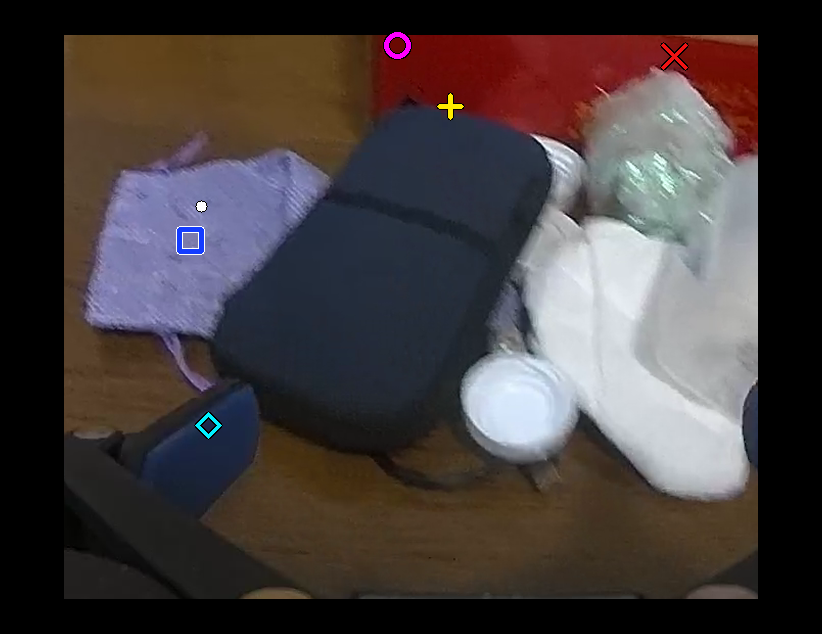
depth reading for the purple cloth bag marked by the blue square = 259 mm.
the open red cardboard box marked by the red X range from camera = 288 mm.
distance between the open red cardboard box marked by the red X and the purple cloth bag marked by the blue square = 205 mm.
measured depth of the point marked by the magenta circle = 283 mm.
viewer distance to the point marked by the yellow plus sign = 302 mm.
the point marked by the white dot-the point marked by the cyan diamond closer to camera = The point marked by the cyan diamond.
